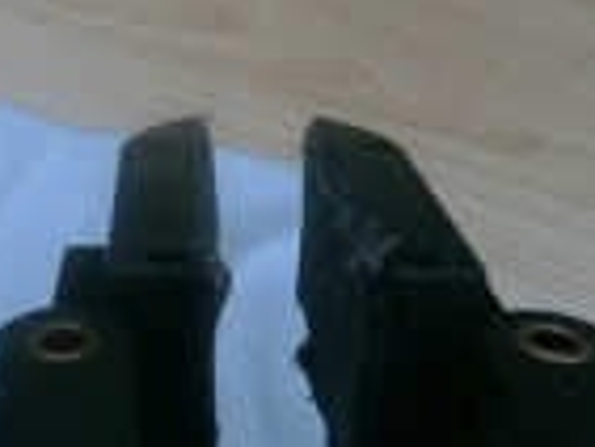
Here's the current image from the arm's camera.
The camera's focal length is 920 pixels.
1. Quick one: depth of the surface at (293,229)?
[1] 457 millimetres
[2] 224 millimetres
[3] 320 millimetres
[2] 224 millimetres
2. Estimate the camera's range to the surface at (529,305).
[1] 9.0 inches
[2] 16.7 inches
[1] 9.0 inches
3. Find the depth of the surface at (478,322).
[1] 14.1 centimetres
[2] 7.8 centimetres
[2] 7.8 centimetres
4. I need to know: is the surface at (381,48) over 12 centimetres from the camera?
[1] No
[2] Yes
[2] Yes
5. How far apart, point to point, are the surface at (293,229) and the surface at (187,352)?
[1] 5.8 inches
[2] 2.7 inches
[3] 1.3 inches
[1] 5.8 inches
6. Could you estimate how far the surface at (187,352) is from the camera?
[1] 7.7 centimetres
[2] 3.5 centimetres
[1] 7.7 centimetres
